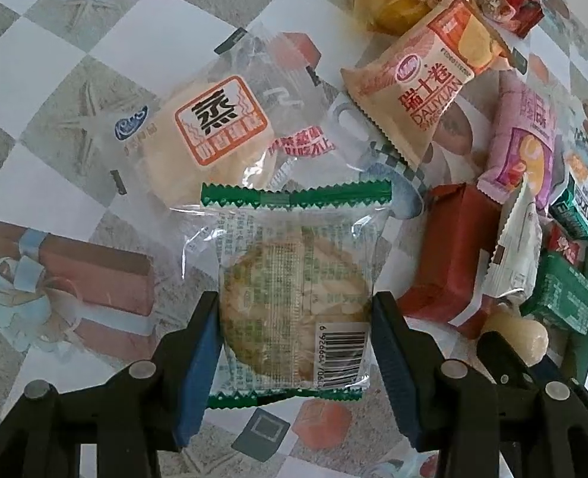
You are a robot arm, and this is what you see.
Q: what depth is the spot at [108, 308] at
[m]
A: 0.147 m
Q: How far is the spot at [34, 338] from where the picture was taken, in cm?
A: 13.4 cm
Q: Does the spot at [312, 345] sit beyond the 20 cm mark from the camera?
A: no
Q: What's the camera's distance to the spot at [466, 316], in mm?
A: 175 mm
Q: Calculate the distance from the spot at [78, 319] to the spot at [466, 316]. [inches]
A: 7.5 in
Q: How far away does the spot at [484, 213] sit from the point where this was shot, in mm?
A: 176 mm
